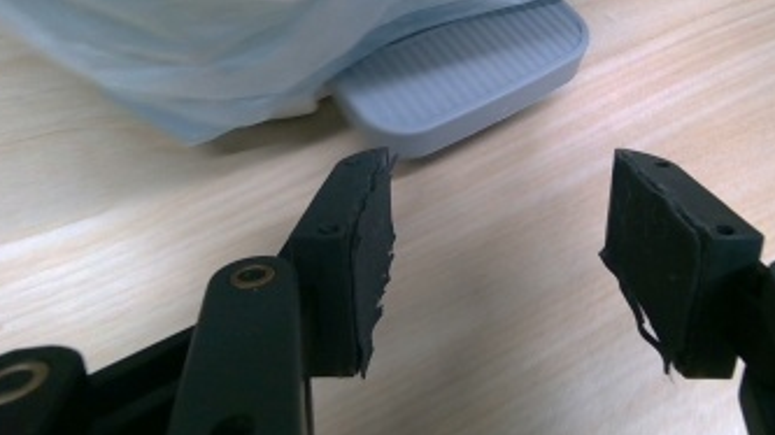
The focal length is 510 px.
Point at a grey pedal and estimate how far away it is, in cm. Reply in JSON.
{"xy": [466, 84], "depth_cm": 12.3}
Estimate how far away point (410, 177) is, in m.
0.144
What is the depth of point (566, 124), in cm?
15.9
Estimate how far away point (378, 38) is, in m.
0.122
